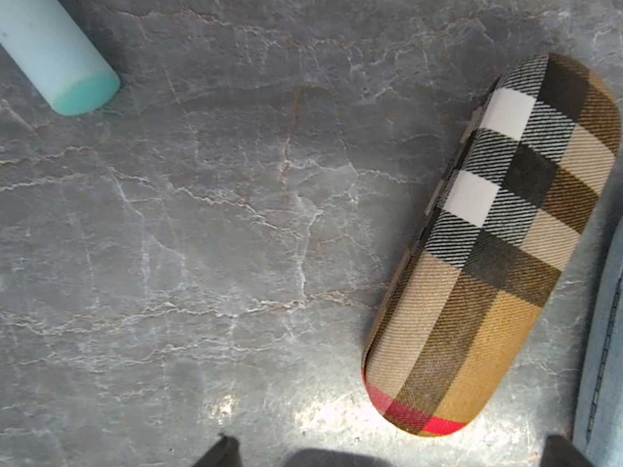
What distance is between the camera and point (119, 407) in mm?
199

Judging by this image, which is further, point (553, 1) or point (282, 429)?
point (282, 429)

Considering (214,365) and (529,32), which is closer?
(529,32)

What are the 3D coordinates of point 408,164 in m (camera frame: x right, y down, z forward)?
(0.046, -0.030, 0.171)

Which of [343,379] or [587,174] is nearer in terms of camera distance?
[587,174]

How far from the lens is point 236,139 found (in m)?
0.18

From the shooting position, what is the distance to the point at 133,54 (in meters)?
0.18

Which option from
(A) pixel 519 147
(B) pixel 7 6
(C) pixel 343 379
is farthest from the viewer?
(C) pixel 343 379

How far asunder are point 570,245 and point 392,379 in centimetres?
9.0

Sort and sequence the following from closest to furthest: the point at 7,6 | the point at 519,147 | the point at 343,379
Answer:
the point at 519,147 < the point at 7,6 < the point at 343,379

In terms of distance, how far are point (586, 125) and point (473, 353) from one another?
0.10 meters

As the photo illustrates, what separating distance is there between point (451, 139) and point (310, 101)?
2.61 inches

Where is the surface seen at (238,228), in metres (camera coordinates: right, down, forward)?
(-0.031, -0.002, 0.182)

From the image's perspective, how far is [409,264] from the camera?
0.501ft

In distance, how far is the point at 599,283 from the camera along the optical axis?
0.552 ft

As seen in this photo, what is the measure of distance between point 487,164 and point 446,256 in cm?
3.6

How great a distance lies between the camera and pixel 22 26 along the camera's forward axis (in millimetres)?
154

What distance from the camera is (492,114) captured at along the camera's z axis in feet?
0.44

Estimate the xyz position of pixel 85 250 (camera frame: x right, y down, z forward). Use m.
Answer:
(-0.098, 0.007, 0.190)

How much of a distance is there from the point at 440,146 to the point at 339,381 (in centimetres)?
11.8

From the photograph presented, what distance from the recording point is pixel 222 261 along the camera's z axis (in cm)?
18.5

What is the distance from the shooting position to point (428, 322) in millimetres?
143

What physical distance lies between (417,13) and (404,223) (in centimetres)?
8.7
